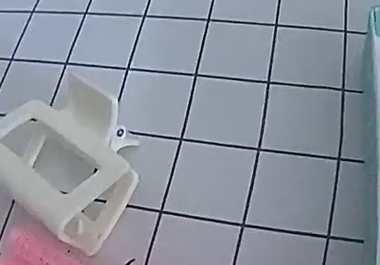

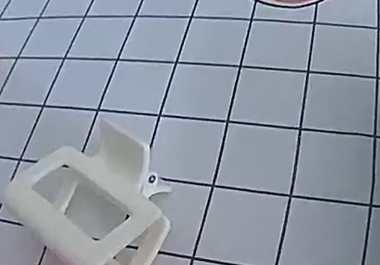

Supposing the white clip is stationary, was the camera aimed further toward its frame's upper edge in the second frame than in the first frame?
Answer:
yes
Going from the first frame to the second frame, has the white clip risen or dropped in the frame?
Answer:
dropped
